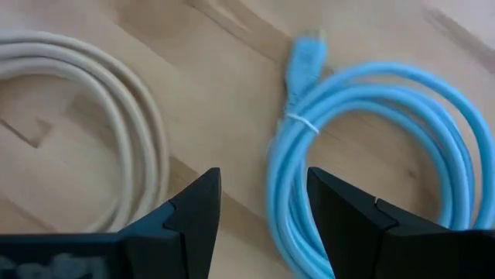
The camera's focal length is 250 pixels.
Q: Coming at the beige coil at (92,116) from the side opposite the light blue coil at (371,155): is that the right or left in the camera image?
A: left
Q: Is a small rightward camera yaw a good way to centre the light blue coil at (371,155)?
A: yes
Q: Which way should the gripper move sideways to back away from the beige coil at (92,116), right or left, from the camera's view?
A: right
